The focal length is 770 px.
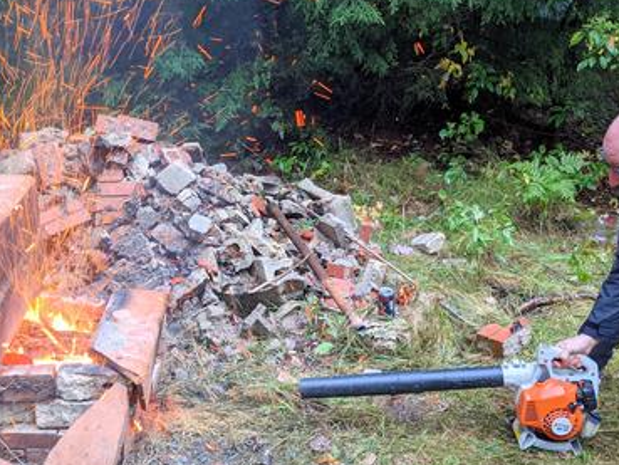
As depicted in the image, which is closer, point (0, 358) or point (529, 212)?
point (0, 358)

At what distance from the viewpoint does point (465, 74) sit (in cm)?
746

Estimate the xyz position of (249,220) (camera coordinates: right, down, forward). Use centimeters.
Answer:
(-41, -8, 517)

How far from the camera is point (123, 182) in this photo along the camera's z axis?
5.01 metres

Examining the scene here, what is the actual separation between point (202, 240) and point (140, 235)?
38cm

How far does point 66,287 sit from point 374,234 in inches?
97.8

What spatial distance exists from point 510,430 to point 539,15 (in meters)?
4.52

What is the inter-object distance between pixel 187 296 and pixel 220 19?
3.41 m

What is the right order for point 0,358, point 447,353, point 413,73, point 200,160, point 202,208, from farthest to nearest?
1. point 413,73
2. point 200,160
3. point 202,208
4. point 447,353
5. point 0,358

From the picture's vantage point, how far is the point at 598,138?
328 inches

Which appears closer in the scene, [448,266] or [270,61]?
[448,266]

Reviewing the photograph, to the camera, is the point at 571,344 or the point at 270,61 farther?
the point at 270,61

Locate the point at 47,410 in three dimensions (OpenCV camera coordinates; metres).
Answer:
(-1.11, 0.75, 3.25)

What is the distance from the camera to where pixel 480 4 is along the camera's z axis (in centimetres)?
669

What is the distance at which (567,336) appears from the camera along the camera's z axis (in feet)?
14.7

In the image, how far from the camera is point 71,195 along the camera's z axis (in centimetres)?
489

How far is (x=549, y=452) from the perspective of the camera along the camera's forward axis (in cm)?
352

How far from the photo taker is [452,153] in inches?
306

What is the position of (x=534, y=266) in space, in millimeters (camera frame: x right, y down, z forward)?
(1599, 238, 5490)

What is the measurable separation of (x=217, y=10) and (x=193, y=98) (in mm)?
813

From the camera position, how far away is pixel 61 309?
3.65 meters

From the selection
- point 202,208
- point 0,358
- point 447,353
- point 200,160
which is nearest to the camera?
point 0,358

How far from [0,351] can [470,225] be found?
3.60 metres
